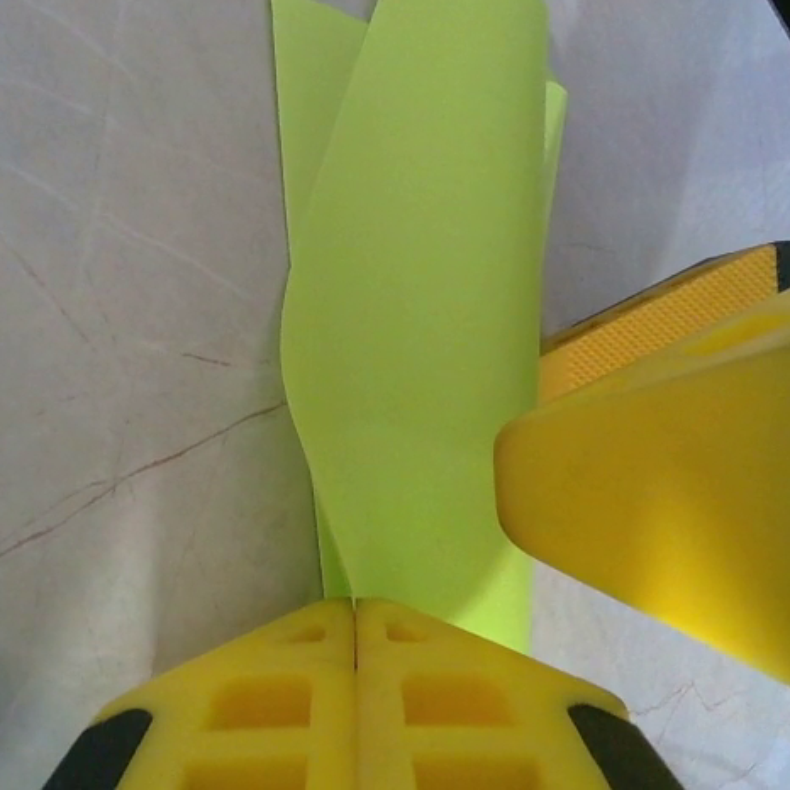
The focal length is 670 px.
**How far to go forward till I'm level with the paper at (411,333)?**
2.9 centimetres more.

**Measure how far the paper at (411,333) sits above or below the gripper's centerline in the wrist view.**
Move 3.4 centimetres up.

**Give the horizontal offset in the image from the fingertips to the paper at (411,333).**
0.9 centimetres right, approximately.

